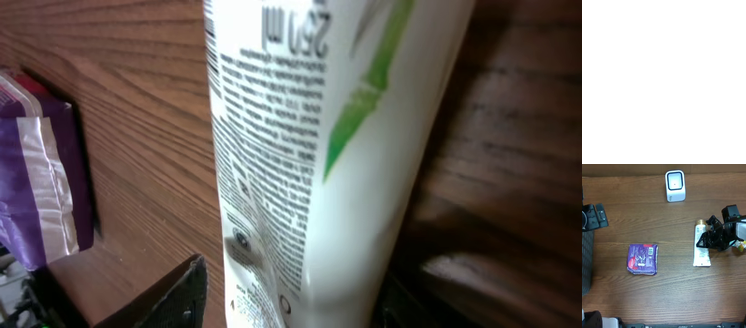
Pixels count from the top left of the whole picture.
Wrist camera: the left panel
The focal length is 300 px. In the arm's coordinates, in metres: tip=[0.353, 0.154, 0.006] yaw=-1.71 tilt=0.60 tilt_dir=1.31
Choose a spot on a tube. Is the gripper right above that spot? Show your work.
Tube: pixel (309, 136)
Spot straight below the gripper: (317, 241)
Gap right in the picture ≈ 0.017 m, after correcting for the viewing angle (in raw pixels, the point is left of the landing spot)
Gap up in the picture ≈ 0.052 m
Picture right, in the arm's axes = (cos(yaw), sin(yaw)) = (cos(-1.71), sin(-1.71)) = (-0.139, -0.990)
Picture up, in the arm's axes = (-sin(yaw), cos(yaw)) = (0.990, -0.139)
Move = gap right · picture right + gap up · picture up = 0.017 · (-0.139, -0.990) + 0.052 · (0.990, -0.139) = (0.049, -0.024) m
New position = tip + move = (0.353, 0.154) + (0.049, -0.024) = (0.402, 0.130) m
Length of the move = √(0.049² + (-0.024)²) = 0.055 m
Lined up (within 0.02 m)? 0.055 ≥ 0.02, so no
